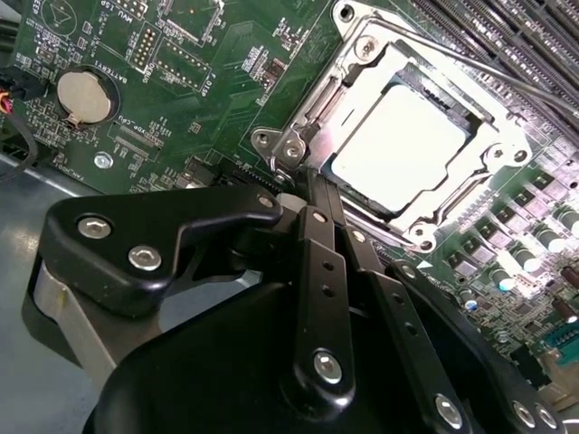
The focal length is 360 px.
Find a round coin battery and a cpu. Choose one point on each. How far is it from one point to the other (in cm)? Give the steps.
Round coin battery: at (84, 99), depth ≈ 13.6 cm
Cpu: at (403, 146), depth ≈ 14.1 cm
Offset across the image ≈ 12.4 cm
Depth offset = 14.1 − 13.6 = 0.5 cm
Straight-line distance = √(offset across the image² + depth offset²) = √(12.4² + 0.5²) = 12.4 cm
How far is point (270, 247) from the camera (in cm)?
10.9
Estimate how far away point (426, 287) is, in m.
0.111
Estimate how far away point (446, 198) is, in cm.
15.7
